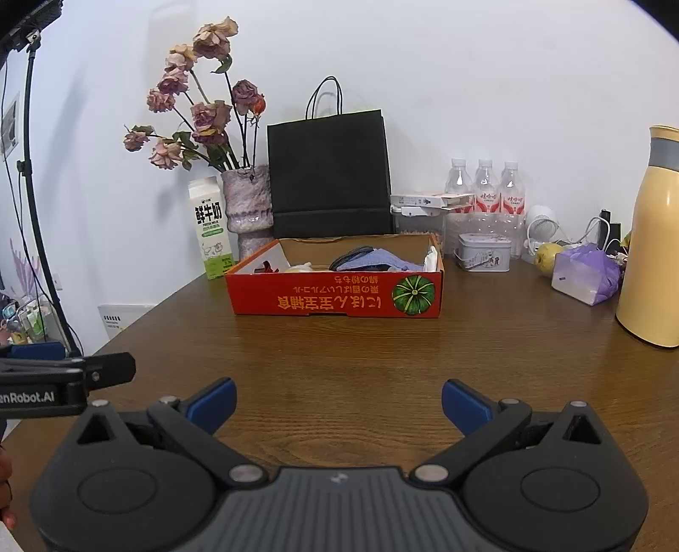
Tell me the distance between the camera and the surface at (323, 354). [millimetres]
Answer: 375
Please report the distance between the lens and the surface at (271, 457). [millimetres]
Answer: 237
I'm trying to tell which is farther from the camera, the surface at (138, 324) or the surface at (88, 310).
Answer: surface at (88, 310)
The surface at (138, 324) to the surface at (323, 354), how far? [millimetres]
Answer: 384
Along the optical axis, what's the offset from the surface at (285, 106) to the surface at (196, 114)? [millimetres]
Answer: -163
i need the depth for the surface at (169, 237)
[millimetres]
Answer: 865
